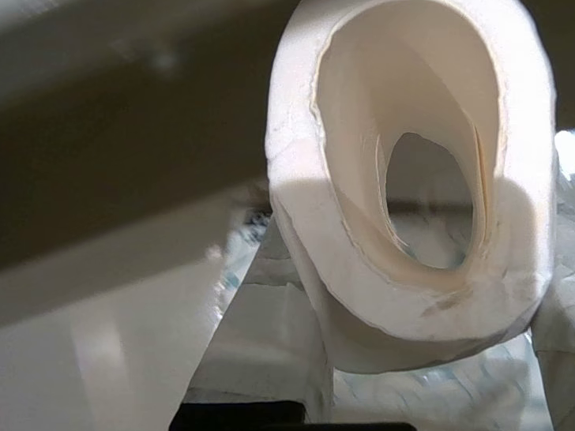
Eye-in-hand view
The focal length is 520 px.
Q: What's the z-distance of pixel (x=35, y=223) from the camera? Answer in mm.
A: 337 millimetres.
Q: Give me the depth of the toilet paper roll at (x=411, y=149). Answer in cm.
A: 27.2 centimetres.
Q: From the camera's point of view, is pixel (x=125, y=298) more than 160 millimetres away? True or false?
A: True.
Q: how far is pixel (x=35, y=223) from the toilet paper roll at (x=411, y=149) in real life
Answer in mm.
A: 231 millimetres.
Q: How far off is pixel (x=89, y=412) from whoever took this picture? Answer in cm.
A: 31.7 centimetres.
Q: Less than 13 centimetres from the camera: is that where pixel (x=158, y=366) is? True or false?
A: False.
